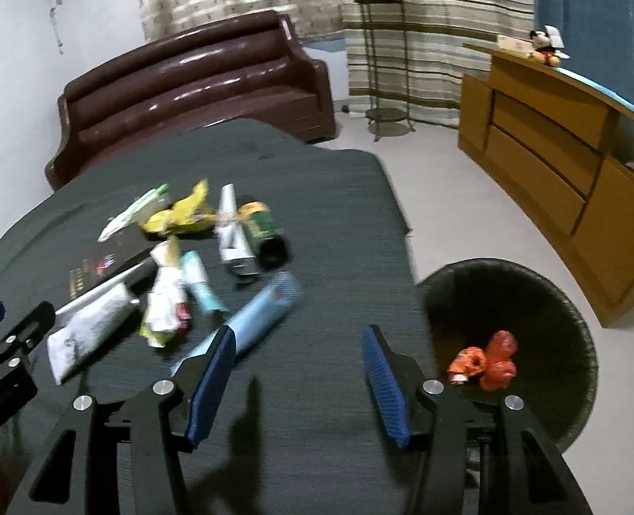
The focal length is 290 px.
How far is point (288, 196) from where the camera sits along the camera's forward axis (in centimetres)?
24.6

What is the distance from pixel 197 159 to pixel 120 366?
0.337 m

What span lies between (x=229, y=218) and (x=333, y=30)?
2178mm

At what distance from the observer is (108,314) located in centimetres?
14.9

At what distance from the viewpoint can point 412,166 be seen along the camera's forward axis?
1403mm

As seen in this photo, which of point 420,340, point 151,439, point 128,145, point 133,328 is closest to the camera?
point 151,439

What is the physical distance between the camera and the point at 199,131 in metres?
0.493

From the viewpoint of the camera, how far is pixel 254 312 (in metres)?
0.149

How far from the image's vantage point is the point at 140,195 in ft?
0.984

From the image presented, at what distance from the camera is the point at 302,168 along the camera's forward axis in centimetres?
28.3

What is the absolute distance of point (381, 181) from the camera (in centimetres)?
25.0

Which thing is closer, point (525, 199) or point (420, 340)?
point (420, 340)

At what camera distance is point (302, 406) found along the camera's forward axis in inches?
4.87

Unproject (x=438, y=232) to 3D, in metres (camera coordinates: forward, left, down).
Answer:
(1.042, -0.471, -0.099)

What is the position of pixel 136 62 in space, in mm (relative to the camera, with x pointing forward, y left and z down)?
(1336, 1216, -1359)

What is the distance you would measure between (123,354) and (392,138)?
183.5 cm

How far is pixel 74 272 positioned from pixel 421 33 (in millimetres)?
2071

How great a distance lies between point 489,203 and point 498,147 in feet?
0.969

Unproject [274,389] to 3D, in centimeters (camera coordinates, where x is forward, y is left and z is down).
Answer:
(13.1, 2.1, 6.6)

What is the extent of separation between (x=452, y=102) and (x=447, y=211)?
1.049m

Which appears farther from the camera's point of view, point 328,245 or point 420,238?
point 420,238

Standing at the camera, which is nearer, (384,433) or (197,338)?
(384,433)

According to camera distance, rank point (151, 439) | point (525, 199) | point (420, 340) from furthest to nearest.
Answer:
1. point (525, 199)
2. point (420, 340)
3. point (151, 439)
